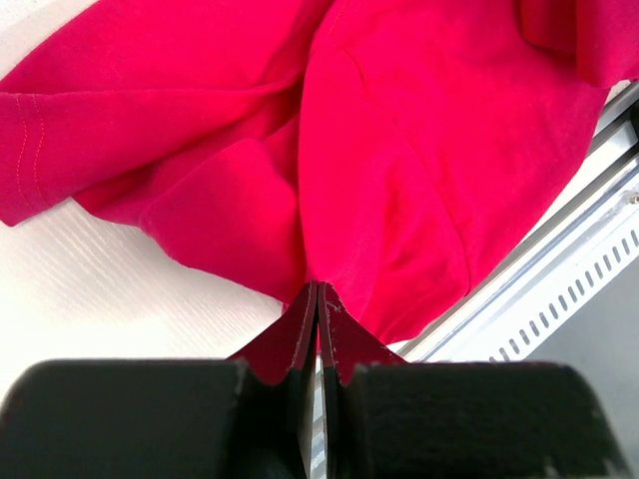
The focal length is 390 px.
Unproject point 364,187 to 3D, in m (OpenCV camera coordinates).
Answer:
(0.032, -0.037, 0.221)

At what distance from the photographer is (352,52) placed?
0.730 ft

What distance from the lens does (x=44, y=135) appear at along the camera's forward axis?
185 mm

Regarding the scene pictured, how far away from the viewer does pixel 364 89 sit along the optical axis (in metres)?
0.23

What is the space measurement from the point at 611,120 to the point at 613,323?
17.2 centimetres

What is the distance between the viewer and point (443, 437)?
0.111 ft

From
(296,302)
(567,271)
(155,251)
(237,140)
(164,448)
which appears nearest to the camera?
(164,448)

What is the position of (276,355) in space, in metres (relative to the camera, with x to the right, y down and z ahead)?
(-0.006, 0.021, 0.085)

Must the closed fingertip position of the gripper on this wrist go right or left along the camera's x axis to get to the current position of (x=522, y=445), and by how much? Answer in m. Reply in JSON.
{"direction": "right", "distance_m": 0.020}

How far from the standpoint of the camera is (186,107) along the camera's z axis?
0.639ft

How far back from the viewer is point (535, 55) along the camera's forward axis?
0.26 meters

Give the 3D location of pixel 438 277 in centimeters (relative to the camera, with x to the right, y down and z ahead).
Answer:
(8.6, 1.5, 26.0)

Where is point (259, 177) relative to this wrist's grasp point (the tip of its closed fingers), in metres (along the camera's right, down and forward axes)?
(-0.021, -0.055, 0.050)

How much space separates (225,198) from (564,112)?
23.7cm

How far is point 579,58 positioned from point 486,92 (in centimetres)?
5.3

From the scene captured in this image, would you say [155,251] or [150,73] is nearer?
[150,73]

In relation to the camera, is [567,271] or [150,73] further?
[567,271]

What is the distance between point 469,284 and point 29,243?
0.27m

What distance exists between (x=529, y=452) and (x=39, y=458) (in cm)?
4.1

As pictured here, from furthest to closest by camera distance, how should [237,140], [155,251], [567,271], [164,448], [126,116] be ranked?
[567,271] > [155,251] > [237,140] > [126,116] > [164,448]

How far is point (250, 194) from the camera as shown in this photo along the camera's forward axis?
19.6 cm

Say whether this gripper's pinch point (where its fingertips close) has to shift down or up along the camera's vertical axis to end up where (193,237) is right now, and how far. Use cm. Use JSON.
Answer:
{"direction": "up", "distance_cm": 2.6}

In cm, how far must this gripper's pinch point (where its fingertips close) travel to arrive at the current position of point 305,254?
6.1

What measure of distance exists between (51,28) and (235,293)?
0.568 ft

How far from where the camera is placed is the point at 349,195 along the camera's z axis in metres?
0.22

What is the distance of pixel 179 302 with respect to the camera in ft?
0.84

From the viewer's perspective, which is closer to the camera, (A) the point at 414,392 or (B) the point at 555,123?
(A) the point at 414,392
